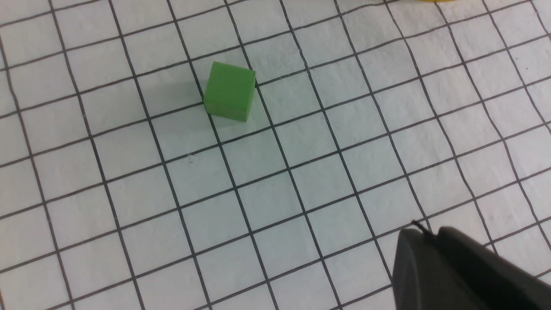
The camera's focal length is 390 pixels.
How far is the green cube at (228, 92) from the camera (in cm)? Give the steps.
Physical span: about 4.3 cm
Edge pixels: (223, 116), (235, 66)
Span in the image = sqrt((235 - 223)^2 + (116 - 66)^2) = 51 px
Distance from the camera = focal length * physical span / span in the image = 390 * 4.3 / 51 = 32.9 cm
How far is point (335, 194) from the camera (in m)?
0.337
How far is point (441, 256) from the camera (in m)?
0.096
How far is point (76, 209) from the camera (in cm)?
31.4
